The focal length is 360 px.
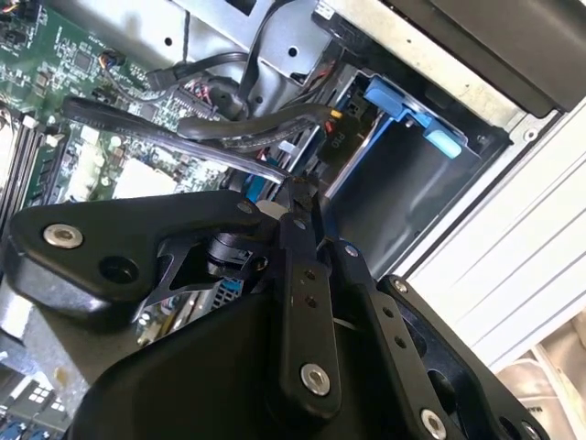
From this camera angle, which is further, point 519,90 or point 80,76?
point 80,76

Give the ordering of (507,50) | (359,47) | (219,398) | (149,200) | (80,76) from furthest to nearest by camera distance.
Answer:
(80,76)
(359,47)
(507,50)
(149,200)
(219,398)

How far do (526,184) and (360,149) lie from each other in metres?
0.241

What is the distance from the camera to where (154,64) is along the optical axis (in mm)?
287

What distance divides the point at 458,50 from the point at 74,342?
0.144 m

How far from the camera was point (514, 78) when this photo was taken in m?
0.132

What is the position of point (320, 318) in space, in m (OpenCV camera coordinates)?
(0.006, 0.022, 0.079)

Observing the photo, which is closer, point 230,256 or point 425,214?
point 230,256

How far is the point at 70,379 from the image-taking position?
62 millimetres

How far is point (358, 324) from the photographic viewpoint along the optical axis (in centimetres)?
9.1

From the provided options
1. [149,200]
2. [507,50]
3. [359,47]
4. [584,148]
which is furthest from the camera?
[584,148]

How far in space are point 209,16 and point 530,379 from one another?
64.7 cm

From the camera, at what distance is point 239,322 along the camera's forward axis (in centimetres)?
7.7

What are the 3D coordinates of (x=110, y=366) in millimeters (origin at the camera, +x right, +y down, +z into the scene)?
(-32, 26, 63)

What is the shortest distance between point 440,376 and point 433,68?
10.4 centimetres

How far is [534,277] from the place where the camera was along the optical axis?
369mm

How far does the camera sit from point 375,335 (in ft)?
0.267

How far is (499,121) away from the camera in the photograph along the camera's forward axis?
139mm

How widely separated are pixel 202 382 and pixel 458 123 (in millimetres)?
145

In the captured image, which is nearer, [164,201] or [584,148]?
[164,201]

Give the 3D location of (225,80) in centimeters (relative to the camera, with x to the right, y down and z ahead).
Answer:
(-5.0, -10.5, 27.4)

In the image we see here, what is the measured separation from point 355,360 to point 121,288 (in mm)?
51

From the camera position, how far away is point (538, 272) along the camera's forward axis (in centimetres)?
36.6
